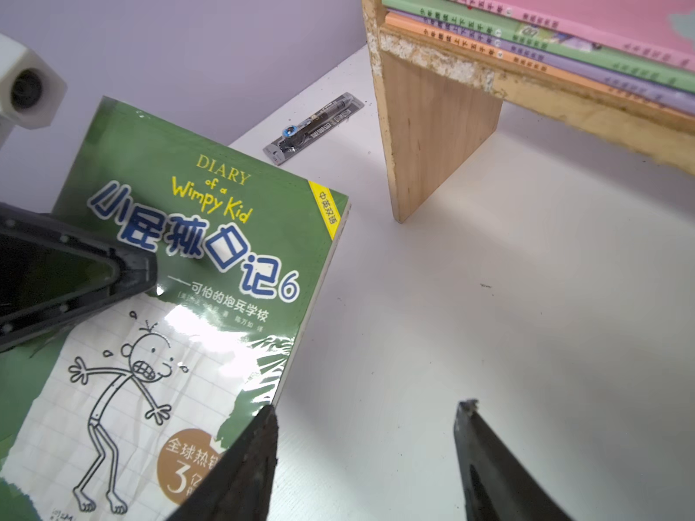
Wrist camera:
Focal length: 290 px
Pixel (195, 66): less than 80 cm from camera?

Yep

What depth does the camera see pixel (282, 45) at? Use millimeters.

The camera is 555 mm from pixel (282, 45).

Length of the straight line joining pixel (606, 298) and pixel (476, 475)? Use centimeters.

roughly 28.4 cm

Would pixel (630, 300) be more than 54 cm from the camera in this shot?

Nope

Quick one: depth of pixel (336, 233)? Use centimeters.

Approximately 18.5 cm.

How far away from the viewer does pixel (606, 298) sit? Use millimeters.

Depth: 267 mm.

